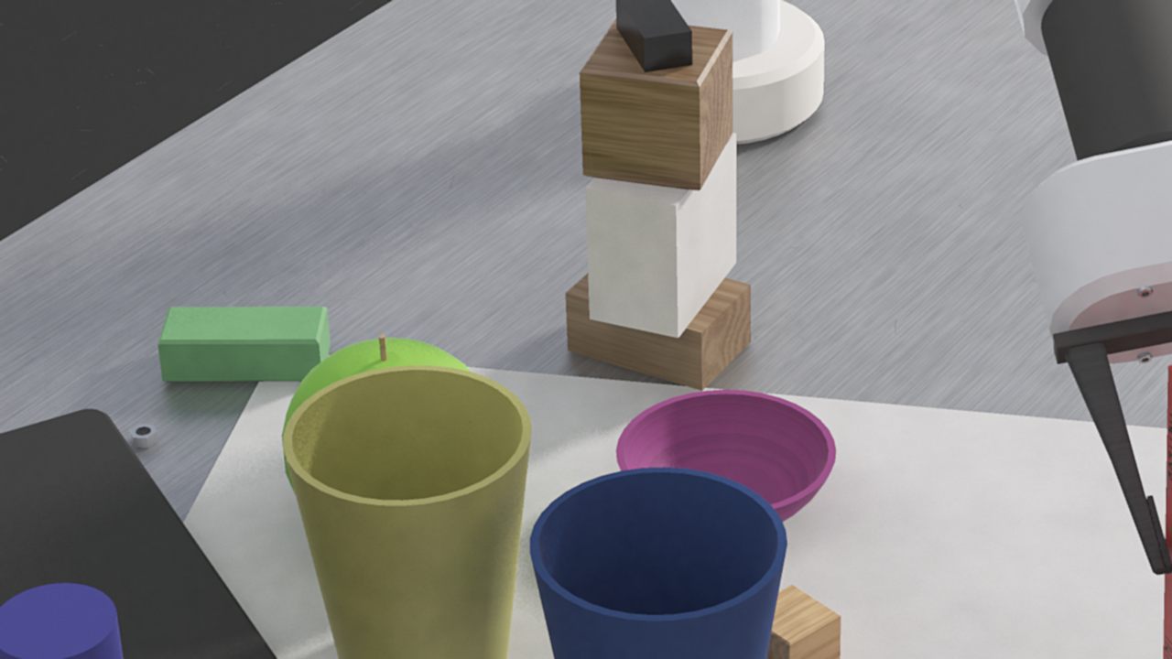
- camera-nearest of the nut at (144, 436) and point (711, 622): Point (711, 622).
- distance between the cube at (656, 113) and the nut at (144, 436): 24.1 cm.
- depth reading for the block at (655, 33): 113.3 cm.
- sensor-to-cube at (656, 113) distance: 114.1 cm.
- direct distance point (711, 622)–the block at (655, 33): 28.8 cm.
